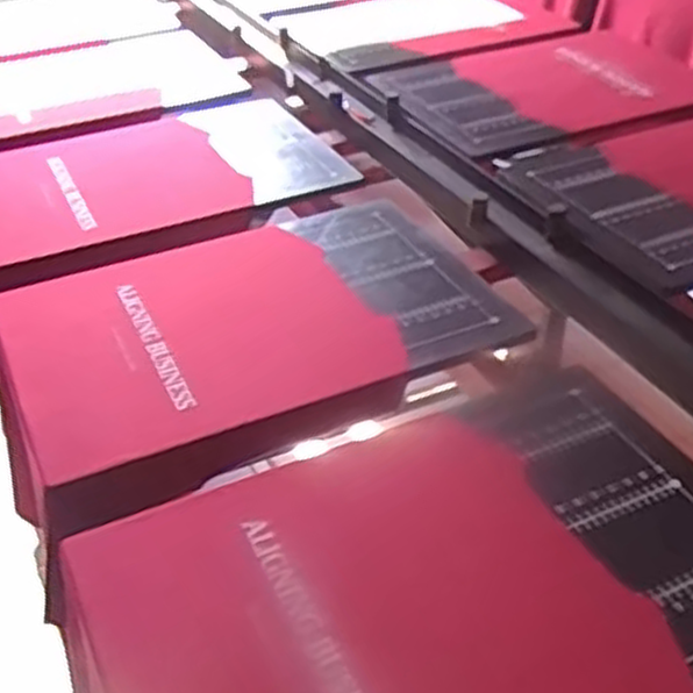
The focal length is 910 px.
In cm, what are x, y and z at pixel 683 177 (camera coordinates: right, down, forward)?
(52.8, -26.5, 144.4)

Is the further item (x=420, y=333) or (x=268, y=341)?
(x=268, y=341)

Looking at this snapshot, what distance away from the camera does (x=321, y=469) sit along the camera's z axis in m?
0.899

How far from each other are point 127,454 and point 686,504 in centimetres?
55.0

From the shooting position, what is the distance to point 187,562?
81.9cm

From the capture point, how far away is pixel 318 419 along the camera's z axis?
3.224ft

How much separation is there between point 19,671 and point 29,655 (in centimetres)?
3.5

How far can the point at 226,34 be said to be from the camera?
189.1 centimetres

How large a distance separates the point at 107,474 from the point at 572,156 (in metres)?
0.911

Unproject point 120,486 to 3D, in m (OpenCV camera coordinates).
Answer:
(-0.231, 0.143, 0.926)

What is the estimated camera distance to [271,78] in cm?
177.3

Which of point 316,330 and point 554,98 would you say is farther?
point 554,98

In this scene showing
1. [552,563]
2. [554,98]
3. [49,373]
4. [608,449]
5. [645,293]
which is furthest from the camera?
[554,98]

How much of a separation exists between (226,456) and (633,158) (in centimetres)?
89.5

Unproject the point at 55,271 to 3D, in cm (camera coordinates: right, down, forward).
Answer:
(-38.4, -9.9, 119.7)

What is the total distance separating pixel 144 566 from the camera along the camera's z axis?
32.10 inches

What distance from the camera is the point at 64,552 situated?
812mm

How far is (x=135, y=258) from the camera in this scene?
4.012 ft

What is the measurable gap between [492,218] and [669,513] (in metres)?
0.503

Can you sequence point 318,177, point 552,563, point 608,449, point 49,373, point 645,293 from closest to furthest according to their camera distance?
point 552,563
point 608,449
point 49,373
point 645,293
point 318,177

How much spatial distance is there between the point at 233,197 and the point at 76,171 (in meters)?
0.313

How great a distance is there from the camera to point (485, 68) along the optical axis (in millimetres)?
1811

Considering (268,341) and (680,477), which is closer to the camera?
(680,477)
